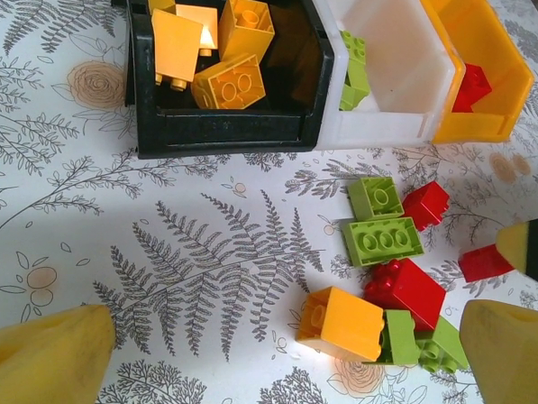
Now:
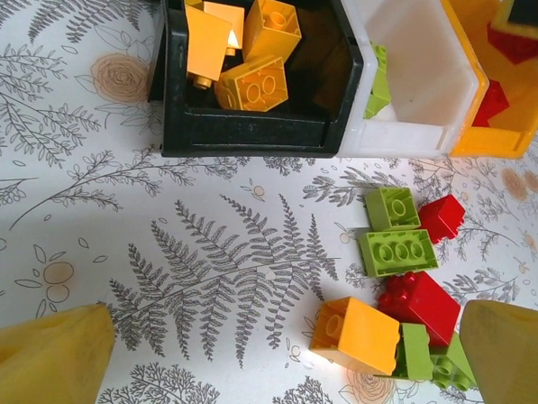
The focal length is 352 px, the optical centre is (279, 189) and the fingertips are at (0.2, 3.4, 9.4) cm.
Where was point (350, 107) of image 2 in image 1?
[324, 100]
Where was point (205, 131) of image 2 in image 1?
[179, 131]
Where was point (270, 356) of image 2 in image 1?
[256, 349]
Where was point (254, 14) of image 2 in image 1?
[227, 14]
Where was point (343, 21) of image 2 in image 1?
[313, 15]
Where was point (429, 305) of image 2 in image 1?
[413, 291]
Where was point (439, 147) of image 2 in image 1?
[420, 135]
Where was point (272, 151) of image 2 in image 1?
[250, 148]
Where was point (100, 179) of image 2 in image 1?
[80, 184]
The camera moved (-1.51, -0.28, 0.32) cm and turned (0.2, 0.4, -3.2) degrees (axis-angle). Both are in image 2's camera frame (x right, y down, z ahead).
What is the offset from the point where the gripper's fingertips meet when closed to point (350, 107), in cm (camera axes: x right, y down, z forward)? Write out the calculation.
Same point in image 1: (324, 100)
Lens distortion: small
With the camera's turn undone = (324, 100) rotated by (-0.2, -0.4, 3.2) degrees = (326, 104)
Parallax in x = 326 − 350 = -24 px
Pixels from centre = 326 − 279 = 47 px
Depth = (focal length × move right − pixels from centre × move ahead) ÷ parallax = (352 × (-1.51) − 47 × 0.32) ÷ (-24) = (-531.52 − 15.04) ÷ (-24) = -546.56 ÷ (-24) = 22.8 cm
Right of the camera = (x − centre x) × depth ÷ focal length = (350 − 279) × 22.8 ÷ 352 = 4.6 cm
Down from the camera = (y − centre y) × depth ÷ focal length = (107 − 189) × 22.8 ÷ 352 = -5.3 cm
From the fingertips = (right, down, depth) − fingertips = (4.6, -5.3, 22.8) − (0.2, 3.4, 9.4) = (4.4, -8.7, 13.4) cm
Is that point where the fingertips would close? no
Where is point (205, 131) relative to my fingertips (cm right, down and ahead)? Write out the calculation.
Same point in image 1: (179, 131)
Lens distortion: small
With the camera's turn undone = (179, 131) rotated by (-0.2, -0.4, 3.2) degrees = (180, 127)
Parallax in x = 180 − 205 = -25 px
Pixels from centre = 180 − 279 = -99 px
Depth = (focal length × move right − pixels from centre × move ahead) ÷ parallax = (352 × (-1.51) − (-99) × 0.32) ÷ (-25) = (-531.52 − (-31.68)) ÷ (-25) = -499.84 ÷ (-25) = 20.0 cm
Right of the camera = (x − centre x) × depth ÷ focal length = (205 − 279) × 20.0 ÷ 352 = -4.2 cm
Down from the camera = (y − centre y) × depth ÷ focal length = (131 − 189) × 20.0 ÷ 352 = -3.3 cm
From the fingertips = (right, down, depth) − fingertips = (-4.2, -3.3, 20.0) − (0.2, 3.4, 9.4) = (-4.4, -6.7, 10.6) cm
Is that point where the fingertips would close? no
